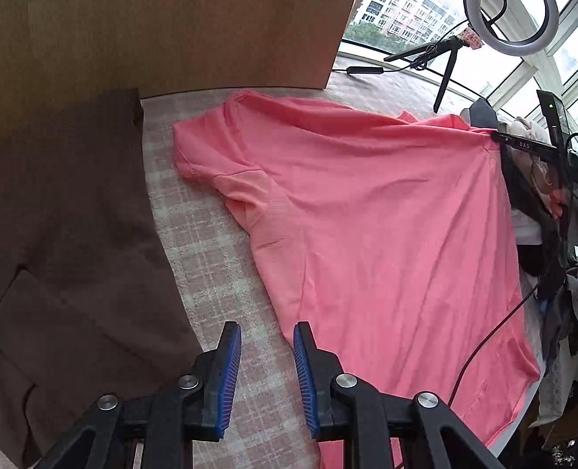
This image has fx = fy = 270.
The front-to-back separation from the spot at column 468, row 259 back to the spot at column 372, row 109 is 3.1 inches.
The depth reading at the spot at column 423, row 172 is 12.6 inches.
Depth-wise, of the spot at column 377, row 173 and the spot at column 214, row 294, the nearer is the spot at column 214, row 294.
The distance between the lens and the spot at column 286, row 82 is 13.4 inches.
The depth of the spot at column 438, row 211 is 11.7 inches.
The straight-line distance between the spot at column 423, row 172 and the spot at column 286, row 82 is 8.7 inches.
